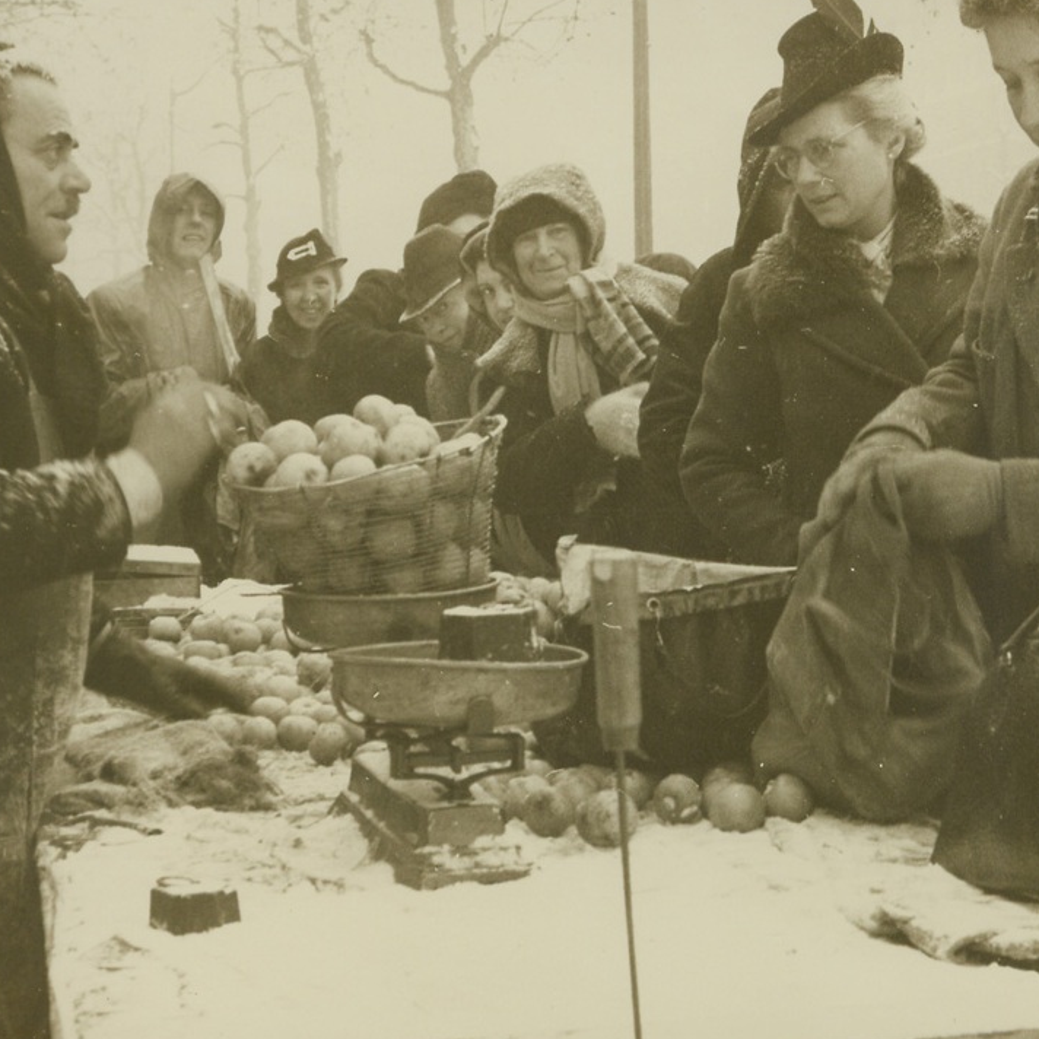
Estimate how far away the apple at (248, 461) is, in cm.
354.1
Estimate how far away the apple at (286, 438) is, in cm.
358.6
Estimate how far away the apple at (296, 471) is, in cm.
349.2
